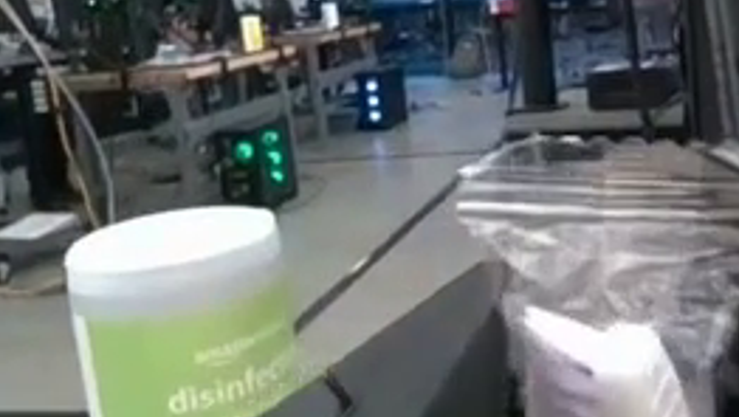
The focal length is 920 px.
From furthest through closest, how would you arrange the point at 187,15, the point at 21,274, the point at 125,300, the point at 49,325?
1. the point at 187,15
2. the point at 21,274
3. the point at 49,325
4. the point at 125,300

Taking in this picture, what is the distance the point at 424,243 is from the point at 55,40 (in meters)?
1.930

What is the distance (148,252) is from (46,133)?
4.453 meters

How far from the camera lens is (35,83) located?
451.8 centimetres

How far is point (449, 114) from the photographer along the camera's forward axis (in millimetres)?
6126

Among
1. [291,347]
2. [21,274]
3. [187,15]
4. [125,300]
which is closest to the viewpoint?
[125,300]

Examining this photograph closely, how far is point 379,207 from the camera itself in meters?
4.668

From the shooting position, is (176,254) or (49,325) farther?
(49,325)

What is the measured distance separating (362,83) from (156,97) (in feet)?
4.742

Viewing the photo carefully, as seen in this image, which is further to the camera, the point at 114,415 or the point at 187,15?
the point at 187,15

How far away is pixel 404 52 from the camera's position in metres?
6.055

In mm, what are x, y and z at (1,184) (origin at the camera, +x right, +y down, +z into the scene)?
(-1774, -139, 5046)

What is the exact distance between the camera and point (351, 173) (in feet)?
17.603

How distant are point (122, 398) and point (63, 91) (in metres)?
4.129

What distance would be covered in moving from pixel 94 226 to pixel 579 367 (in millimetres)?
4699

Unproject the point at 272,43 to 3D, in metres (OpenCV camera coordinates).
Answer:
(-0.541, -0.970, 5.529)

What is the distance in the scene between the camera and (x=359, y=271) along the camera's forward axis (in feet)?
12.481

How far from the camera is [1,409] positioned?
10.045 ft

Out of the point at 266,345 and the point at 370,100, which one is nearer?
the point at 266,345

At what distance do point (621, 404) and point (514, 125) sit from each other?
1122 millimetres

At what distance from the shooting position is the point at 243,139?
4944 mm

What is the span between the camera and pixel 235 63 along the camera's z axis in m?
5.019

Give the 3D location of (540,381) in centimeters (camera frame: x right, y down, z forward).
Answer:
(1.9, 2.0, 10.4)
